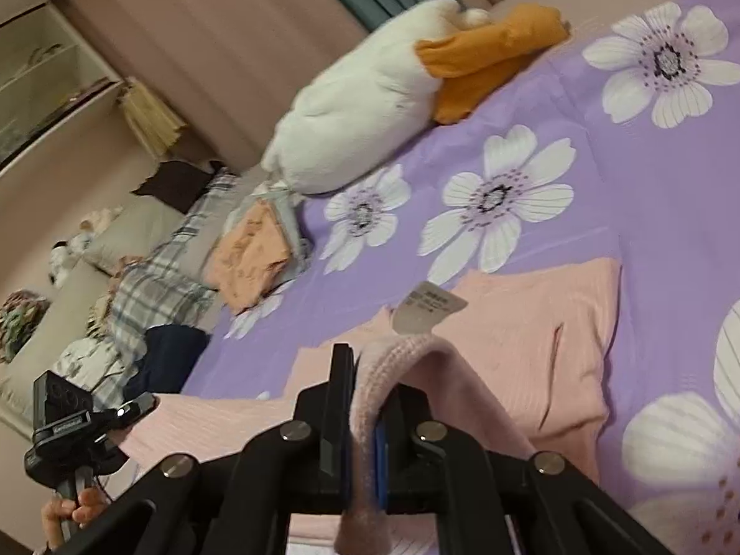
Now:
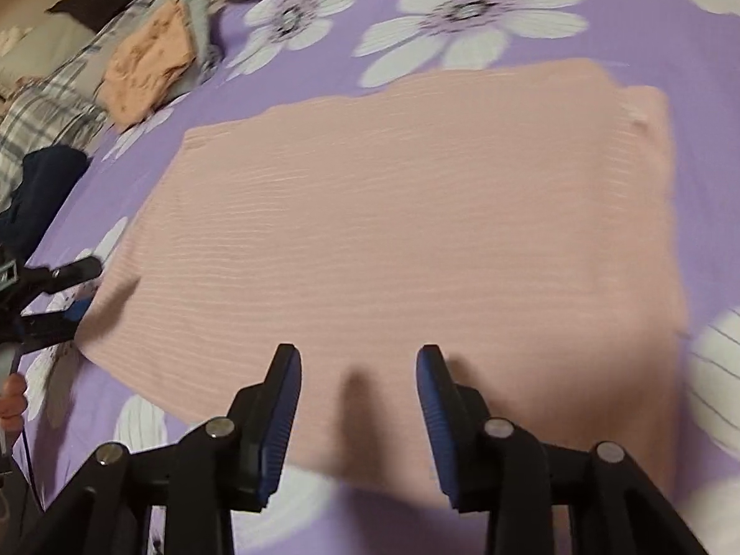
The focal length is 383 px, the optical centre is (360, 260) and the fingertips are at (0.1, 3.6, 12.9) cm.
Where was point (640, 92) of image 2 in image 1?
[597, 269]
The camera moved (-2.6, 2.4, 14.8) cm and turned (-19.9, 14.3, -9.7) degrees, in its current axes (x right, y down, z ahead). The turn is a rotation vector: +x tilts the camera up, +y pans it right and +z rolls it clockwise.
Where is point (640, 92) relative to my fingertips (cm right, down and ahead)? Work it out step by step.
Same point in image 1: (597, 269)
Lens distortion: too large to triangulate
Depth ≈ 15.3 cm
Right of the camera ≈ 15.3 cm
Down from the camera ≈ -9.2 cm
Offset = (right, down, depth) − fingertips = (15.3, -9.2, 15.3) − (0.1, 3.6, 12.9) = (15.2, -12.8, 2.4) cm
Between the fingers? no
